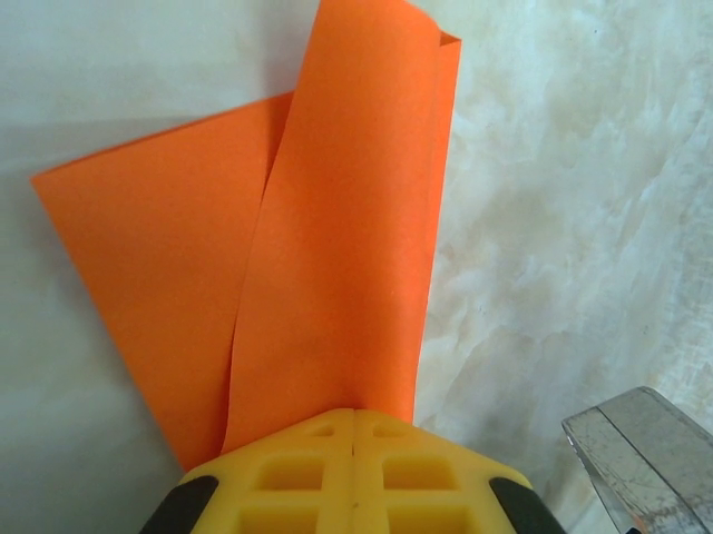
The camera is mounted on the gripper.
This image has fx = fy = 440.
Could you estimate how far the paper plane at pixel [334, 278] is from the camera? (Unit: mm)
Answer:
about 80mm
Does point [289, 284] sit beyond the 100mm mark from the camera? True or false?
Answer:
false
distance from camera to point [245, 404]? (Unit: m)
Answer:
about 0.076m
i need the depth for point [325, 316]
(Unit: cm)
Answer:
about 8.2cm
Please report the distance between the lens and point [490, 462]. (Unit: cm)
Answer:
about 6.8cm
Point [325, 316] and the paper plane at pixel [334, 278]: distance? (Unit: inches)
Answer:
about 0.3in
